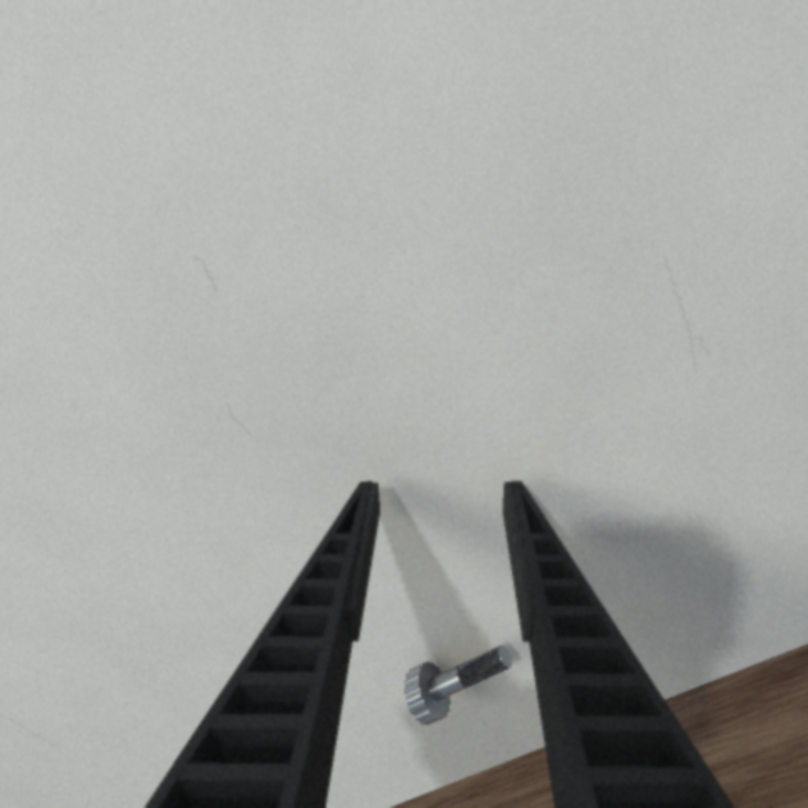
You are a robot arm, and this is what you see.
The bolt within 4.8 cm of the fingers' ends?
No.
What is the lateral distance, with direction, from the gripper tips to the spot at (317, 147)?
Left: 2.0 cm.
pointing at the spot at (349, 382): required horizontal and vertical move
Left: 1.9 cm, then up: 2.4 cm.
